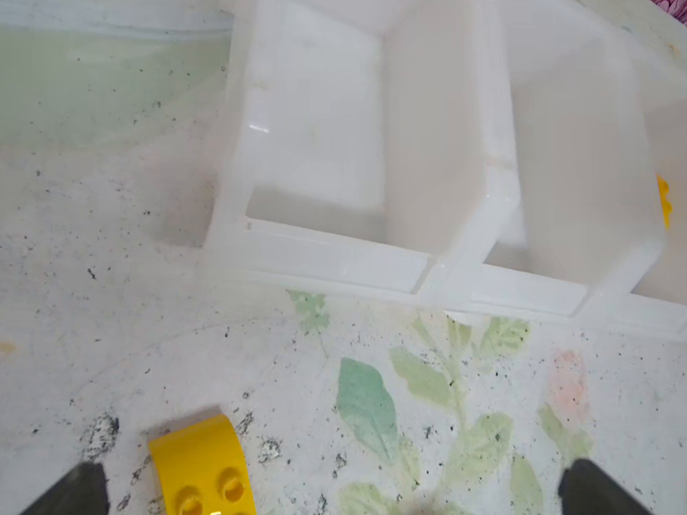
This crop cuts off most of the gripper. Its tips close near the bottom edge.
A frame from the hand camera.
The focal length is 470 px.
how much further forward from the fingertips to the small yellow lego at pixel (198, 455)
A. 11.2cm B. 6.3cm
B

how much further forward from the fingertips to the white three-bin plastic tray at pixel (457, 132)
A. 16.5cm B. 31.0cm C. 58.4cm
A

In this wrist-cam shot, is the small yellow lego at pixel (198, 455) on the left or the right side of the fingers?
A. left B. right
A

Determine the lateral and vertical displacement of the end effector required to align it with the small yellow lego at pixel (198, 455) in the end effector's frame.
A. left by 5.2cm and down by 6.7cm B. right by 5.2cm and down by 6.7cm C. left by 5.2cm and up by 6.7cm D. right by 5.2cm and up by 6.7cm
A

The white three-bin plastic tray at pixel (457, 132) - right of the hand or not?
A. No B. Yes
B

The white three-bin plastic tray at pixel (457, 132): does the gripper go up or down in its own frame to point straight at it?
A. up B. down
A

